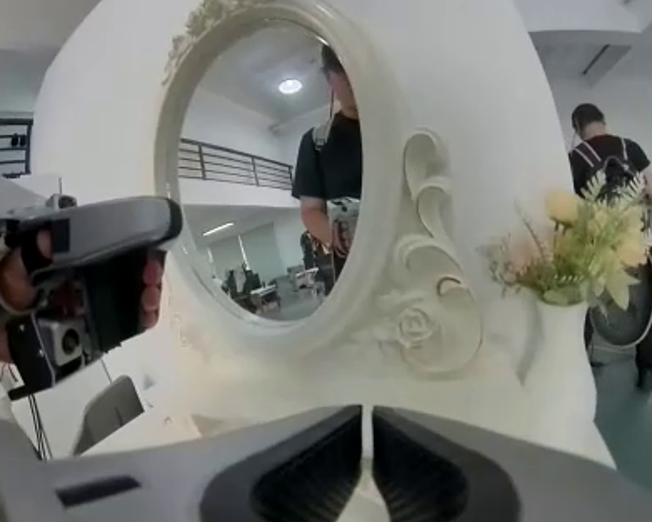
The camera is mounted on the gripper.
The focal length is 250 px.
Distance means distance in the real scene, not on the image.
Point (x=349, y=369) to point (x=175, y=286), how far? No need to be exact. Answer: 412mm
Verify: point (x=534, y=294) has smaller depth from the camera than point (x=501, y=324). Answer: yes
I want to know how far point (x=165, y=214) is from the camera. No need to be exact. Answer: 140mm
Could you estimate how far point (x=461, y=59) is from the camera? No need to be exact. Answer: 250mm
Distance of point (x=175, y=286) from the lens? No need to be exact. Answer: 529mm
